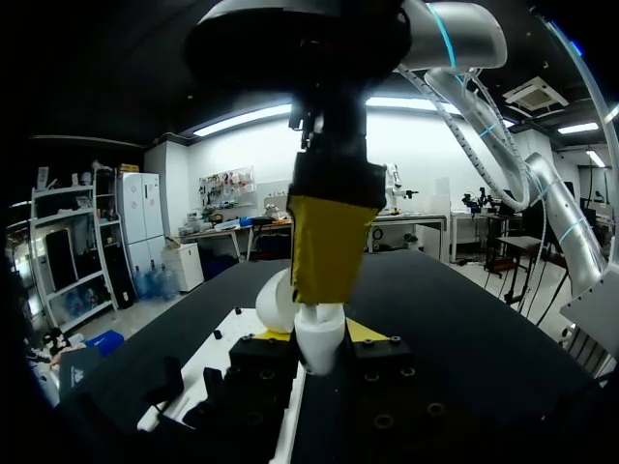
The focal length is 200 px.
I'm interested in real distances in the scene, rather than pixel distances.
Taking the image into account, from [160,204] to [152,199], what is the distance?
0.228 meters

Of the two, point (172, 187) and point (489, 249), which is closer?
point (489, 249)

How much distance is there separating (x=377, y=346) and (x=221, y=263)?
2.989 metres

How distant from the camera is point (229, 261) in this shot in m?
2.757

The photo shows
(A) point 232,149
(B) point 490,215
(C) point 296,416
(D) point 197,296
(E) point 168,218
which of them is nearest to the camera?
(C) point 296,416

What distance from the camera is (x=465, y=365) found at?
0.164 m

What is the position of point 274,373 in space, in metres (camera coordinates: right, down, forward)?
(-0.022, 0.059, 0.077)

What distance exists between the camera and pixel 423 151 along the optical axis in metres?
2.770

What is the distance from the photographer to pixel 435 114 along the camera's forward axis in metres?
2.639

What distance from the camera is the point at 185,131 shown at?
8.735 ft

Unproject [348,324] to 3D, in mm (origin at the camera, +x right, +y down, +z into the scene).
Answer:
(15, 50, 119)

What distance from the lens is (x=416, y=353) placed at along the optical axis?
213 mm

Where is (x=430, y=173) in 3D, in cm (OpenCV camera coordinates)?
(171.0, -112.0, 280.6)

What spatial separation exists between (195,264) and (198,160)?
205.6cm

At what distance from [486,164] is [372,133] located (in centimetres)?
225.4

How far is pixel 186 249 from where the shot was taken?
89.29 inches

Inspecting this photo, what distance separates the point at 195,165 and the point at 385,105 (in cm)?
348.7

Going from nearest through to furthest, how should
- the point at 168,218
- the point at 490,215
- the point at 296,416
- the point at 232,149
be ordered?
the point at 296,416 < the point at 490,215 < the point at 168,218 < the point at 232,149

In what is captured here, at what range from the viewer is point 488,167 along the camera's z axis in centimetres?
264.9

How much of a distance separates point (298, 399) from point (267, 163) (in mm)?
3333

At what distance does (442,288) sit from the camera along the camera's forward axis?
372 millimetres

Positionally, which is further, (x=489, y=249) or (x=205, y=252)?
(x=205, y=252)
